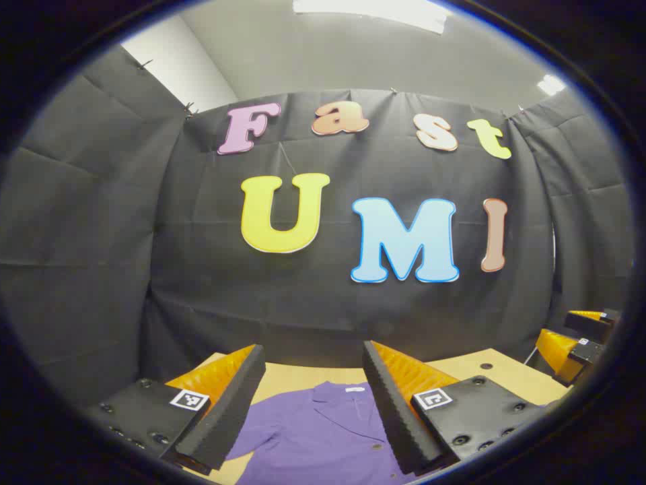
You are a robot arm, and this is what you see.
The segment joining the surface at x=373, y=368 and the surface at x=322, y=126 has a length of 104.5 centimeters.
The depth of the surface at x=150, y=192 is 82.0 centimeters.
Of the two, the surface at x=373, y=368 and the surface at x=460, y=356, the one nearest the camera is the surface at x=373, y=368.
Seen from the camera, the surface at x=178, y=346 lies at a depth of 74.5 centimeters.
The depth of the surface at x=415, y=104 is 80.1 centimeters.
